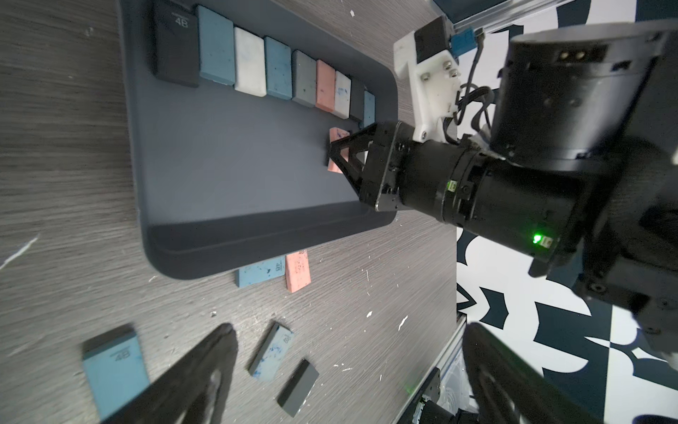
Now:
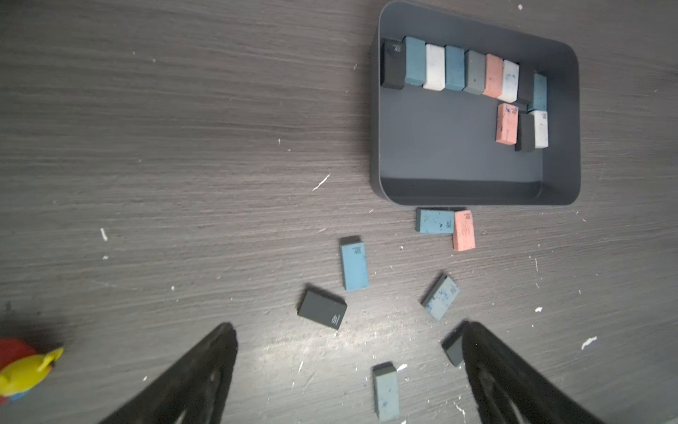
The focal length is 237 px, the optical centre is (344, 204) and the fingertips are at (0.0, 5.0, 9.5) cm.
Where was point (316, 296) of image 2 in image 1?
out of view
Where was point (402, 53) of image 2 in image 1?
[192, 30]
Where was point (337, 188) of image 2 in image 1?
[64, 259]
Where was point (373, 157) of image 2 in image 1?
[135, 196]
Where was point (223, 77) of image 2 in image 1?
out of view
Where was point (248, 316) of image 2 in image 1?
out of view
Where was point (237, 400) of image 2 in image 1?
out of view
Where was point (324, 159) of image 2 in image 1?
[16, 209]
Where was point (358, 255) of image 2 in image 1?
[125, 361]
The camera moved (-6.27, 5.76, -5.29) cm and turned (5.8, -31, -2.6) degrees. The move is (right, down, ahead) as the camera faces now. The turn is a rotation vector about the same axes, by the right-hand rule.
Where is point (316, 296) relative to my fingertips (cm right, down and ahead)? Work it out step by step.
Same point in image 1: out of view, so can't triangulate
Estimated depth ≈ 23.4 cm
Right of the camera ≈ -2.8 cm
Down from the camera ≈ 8.5 cm
Offset = (right, down, depth) − fingertips = (-2.8, 8.5, 23.4) − (0.0, 5.0, 9.5) = (-2.8, 3.5, 13.9) cm
Between the fingers? no
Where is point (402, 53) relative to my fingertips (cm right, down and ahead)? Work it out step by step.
Same point in image 1: (192, 30)
Lens distortion: small
Corrected for the turn = (192, 30) rotated by (-5.8, 31, 2.6) degrees = (347, 84)
Parallax in x = 347 − 402 = -55 px
Pixels from centre = 347 − 344 = 3 px
Depth = (focal length × move right − pixels from centre × move ahead) ÷ parallax = (237 × (-6.27) − 3 × (-5.29)) ÷ (-55) = (-1485.99 − (-15.87)) ÷ (-55) = -1470.12 ÷ (-55) = 26.7 cm
Right of the camera ≈ 6.5 cm
Down from the camera ≈ -15.9 cm
Offset = (right, down, depth) − fingertips = (6.5, -15.9, 26.7) − (0.0, 5.0, 9.5) = (6.5, -20.9, 17.2) cm
Between the fingers? no
